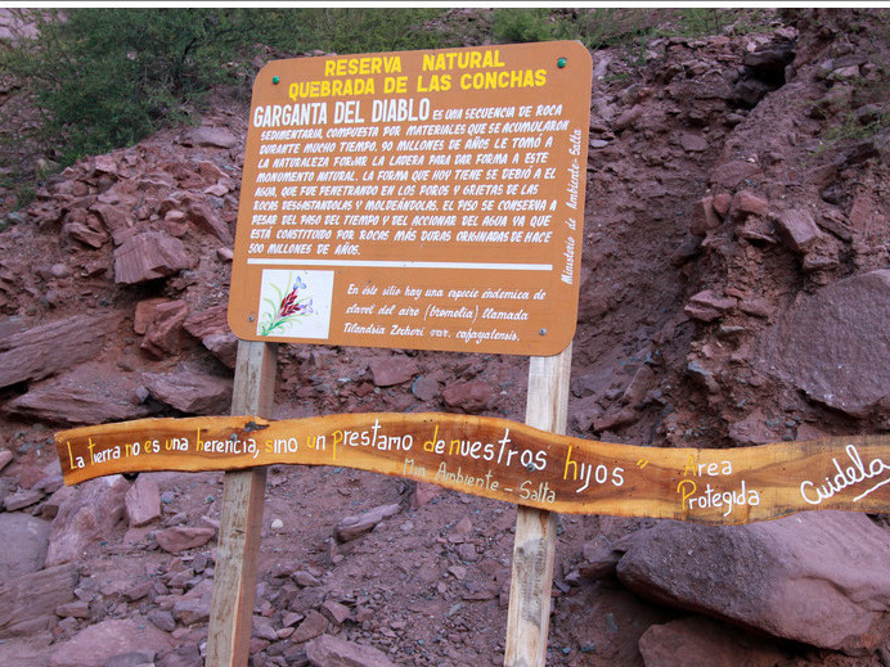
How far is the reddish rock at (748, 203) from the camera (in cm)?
524.2
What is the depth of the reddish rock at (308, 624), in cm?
434.0
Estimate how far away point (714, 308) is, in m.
5.039
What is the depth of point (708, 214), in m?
5.828
